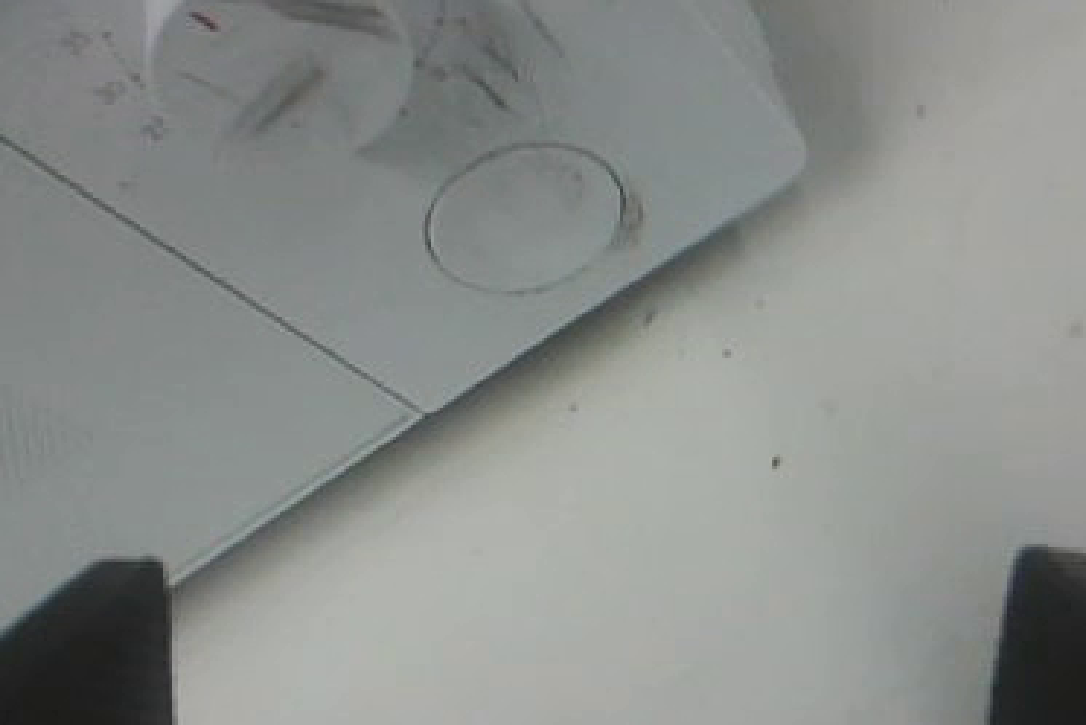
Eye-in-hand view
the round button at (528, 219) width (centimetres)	3.5
